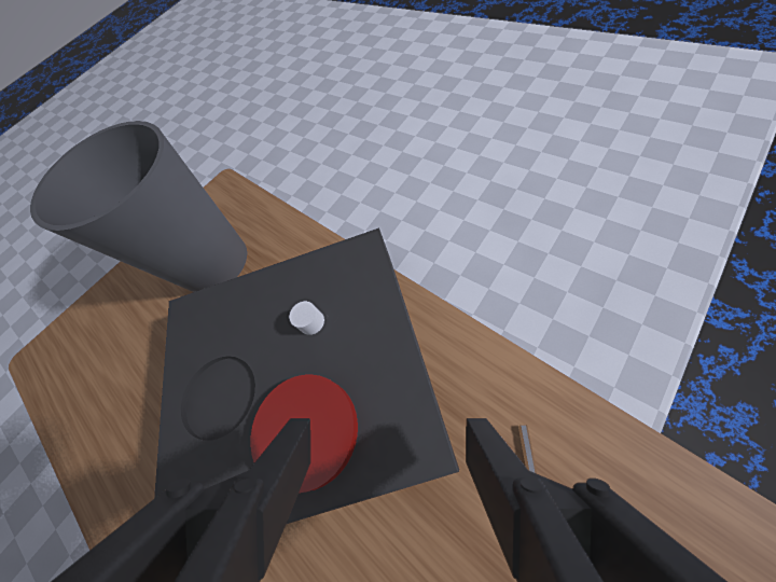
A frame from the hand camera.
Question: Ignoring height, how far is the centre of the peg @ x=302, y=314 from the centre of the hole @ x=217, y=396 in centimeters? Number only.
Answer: 6.1

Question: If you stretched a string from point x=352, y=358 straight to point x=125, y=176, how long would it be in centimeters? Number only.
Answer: 19.4

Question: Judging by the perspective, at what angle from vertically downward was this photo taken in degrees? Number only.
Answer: 29

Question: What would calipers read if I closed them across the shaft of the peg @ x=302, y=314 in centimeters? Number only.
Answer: 1.4

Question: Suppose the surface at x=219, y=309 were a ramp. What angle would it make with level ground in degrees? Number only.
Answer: 0

